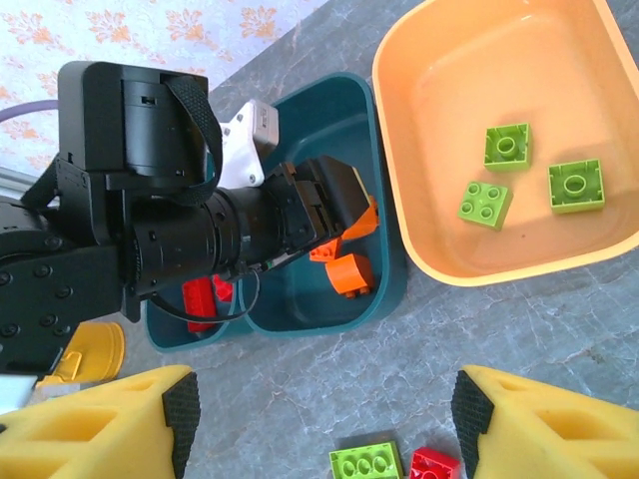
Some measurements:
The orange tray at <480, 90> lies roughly 334 mm from the fingertips.
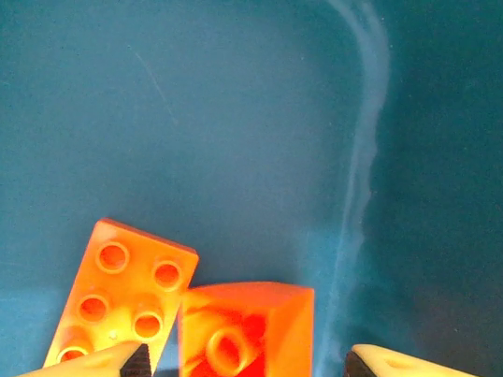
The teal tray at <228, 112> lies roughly 74 mm from the fingertips.
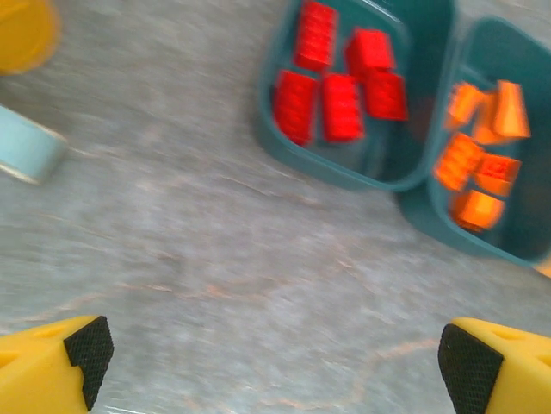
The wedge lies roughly 428 mm from the fingertips.
